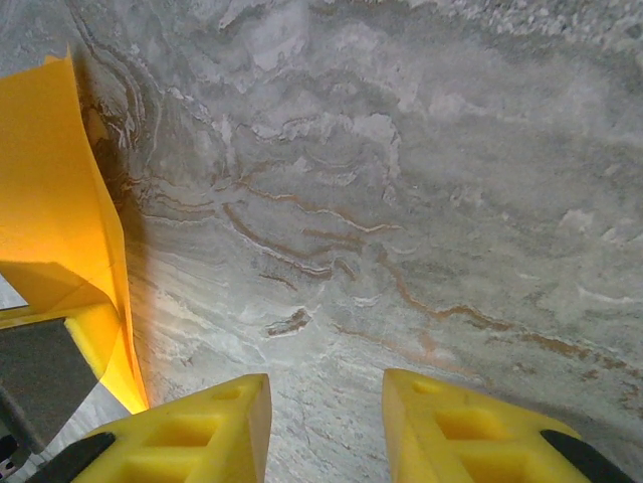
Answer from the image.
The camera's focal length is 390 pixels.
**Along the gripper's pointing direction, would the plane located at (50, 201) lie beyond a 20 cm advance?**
No.

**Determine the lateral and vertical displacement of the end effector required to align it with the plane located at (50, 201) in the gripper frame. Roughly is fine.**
Left 14 cm, then up 1 cm.

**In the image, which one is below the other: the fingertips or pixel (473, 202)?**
The fingertips.

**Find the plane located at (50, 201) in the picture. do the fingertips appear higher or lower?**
Lower.

